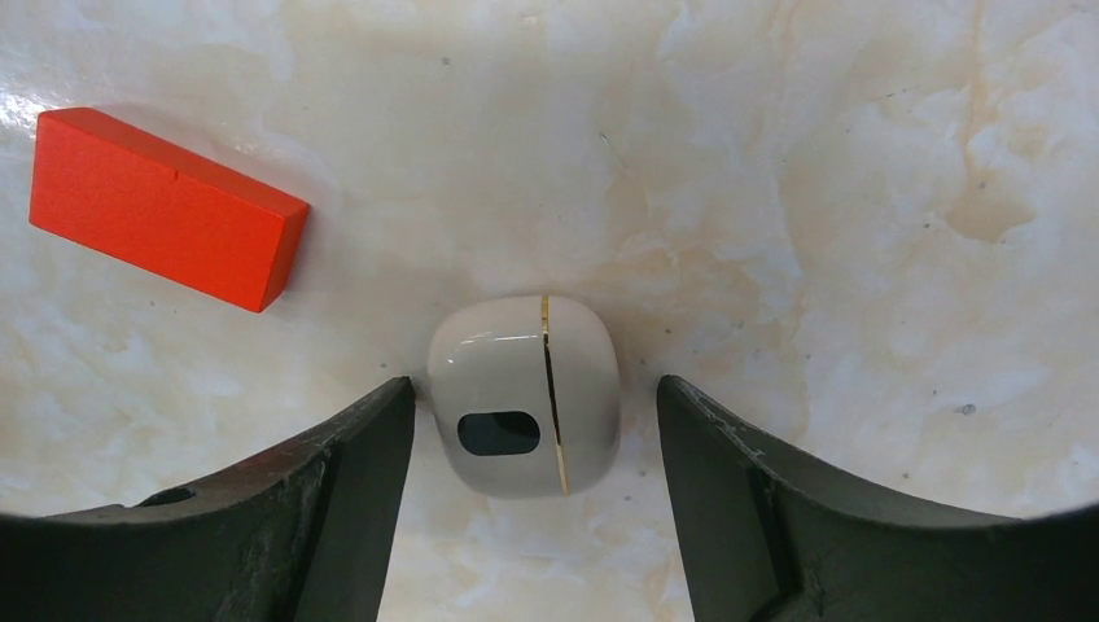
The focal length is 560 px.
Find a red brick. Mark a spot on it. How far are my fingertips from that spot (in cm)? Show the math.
Where the fingertips would meet: at (534, 392), depth ~ 14.9 cm
Red brick: at (170, 209), depth ~ 11.8 cm
Forward = object depth - fingertip depth = 11.8 - 14.9 = -3.1 cm
Right of the fingertips ~ -7.7 cm
Down from the fingertips ~ -4.3 cm
Straight-line distance = sqrt(forward**2 + right**2 + down**2) = sqrt((-3.1)**2 + (-7.7)**2 + (-4.3)**2) = 9.3 cm
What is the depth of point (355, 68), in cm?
11.8
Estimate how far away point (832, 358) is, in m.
0.15
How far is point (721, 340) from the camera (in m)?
0.14
